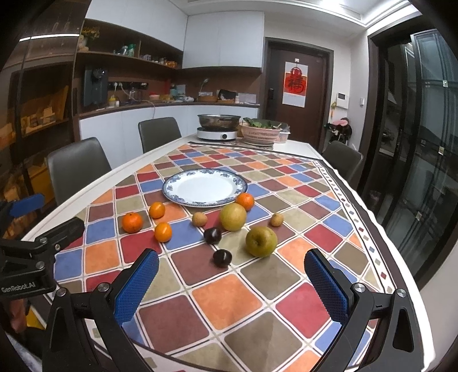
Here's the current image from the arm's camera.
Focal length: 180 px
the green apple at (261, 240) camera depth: 24.9cm
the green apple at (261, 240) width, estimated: 4.8cm
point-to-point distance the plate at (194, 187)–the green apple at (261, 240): 26.1cm
